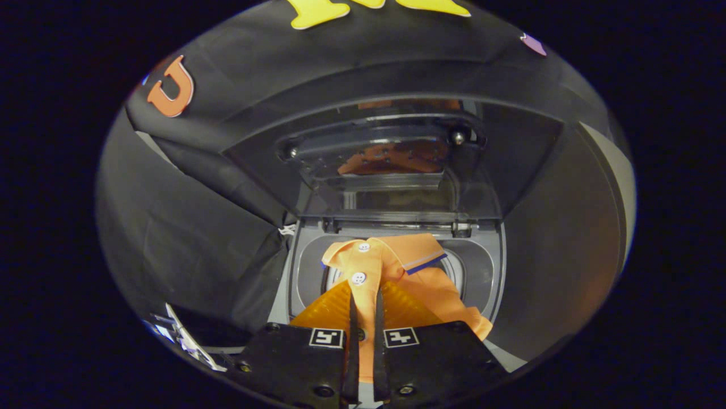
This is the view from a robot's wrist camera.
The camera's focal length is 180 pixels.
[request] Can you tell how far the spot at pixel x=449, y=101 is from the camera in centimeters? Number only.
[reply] 9.2
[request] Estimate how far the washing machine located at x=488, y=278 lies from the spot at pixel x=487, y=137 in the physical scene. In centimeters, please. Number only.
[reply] 20.0
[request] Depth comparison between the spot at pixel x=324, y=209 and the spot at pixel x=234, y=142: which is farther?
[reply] spot at pixel x=324, y=209
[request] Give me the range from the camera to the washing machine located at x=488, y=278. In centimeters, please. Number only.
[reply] 18.6
